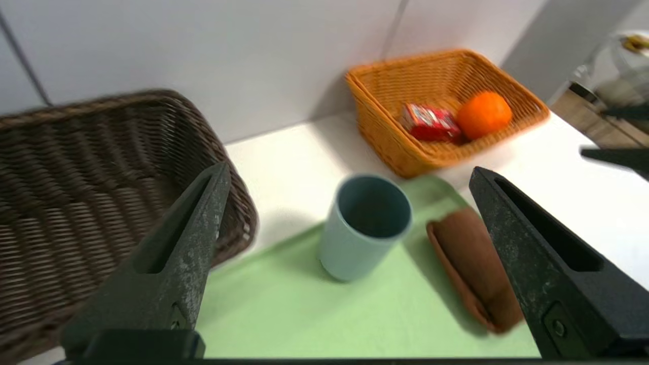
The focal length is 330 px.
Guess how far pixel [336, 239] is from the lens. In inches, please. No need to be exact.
12 in.

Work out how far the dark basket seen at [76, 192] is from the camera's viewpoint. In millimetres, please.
332 mm.

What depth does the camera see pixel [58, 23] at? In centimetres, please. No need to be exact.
25 cm.

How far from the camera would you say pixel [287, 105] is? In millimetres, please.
454 mm.

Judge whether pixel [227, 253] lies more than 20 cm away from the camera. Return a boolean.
True

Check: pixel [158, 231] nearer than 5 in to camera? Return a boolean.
True

